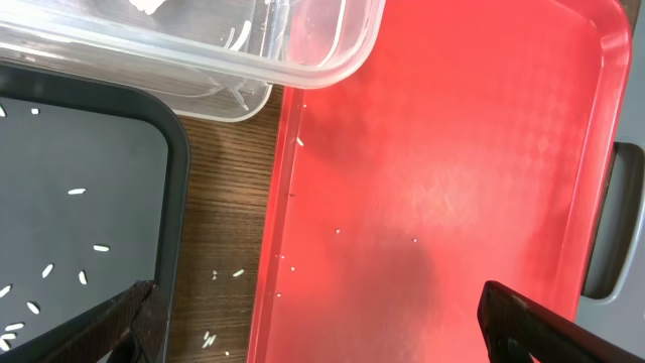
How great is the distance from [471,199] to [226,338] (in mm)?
195

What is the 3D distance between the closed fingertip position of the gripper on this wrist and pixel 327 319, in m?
0.130

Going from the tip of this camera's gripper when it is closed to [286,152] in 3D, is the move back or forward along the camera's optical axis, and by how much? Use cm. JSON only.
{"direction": "forward", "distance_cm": 9.2}

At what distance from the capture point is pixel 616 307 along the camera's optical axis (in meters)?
0.289

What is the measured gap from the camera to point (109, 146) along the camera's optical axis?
155 millimetres

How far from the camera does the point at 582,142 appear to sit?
29.0 cm

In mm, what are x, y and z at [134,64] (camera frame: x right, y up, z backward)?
(-87, 55, -150)

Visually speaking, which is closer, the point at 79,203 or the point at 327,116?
the point at 79,203

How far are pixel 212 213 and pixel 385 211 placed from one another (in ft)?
0.362

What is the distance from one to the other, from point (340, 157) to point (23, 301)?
0.567ft

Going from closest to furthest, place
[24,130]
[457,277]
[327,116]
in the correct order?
[24,130], [327,116], [457,277]

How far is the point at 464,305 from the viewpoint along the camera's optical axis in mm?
259

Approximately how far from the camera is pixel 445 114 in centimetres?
22.9

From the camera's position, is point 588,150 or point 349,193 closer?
point 349,193

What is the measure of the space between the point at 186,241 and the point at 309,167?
80 mm

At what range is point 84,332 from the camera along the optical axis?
6.5 cm

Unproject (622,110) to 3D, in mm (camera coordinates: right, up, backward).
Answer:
(279, 67, -302)

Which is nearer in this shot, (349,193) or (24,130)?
(24,130)

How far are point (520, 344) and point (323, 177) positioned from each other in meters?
0.138

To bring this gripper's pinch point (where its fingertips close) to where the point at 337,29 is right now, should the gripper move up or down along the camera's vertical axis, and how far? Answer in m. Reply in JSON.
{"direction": "up", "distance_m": 0.079}

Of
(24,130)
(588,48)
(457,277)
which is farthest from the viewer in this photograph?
(588,48)

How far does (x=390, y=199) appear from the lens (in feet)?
0.721

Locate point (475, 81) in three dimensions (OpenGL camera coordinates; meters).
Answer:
(0.110, 0.073, -0.235)

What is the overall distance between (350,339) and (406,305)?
4.8 cm

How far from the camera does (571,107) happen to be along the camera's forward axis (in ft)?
0.914

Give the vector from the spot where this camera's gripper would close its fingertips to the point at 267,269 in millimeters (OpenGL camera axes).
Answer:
(-32, -18, -98)

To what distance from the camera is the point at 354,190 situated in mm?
209
